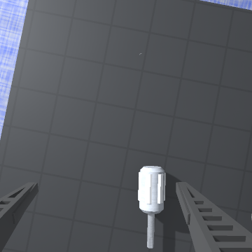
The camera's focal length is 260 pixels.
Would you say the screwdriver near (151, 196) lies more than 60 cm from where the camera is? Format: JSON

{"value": false}

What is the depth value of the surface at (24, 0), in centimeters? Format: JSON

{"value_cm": 25.3}

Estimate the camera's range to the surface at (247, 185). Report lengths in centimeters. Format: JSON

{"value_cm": 25.1}

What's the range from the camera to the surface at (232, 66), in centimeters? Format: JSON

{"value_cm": 25.4}

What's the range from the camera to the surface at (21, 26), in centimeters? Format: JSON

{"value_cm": 25.2}

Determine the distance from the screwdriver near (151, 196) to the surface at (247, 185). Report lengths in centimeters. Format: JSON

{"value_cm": 9.9}

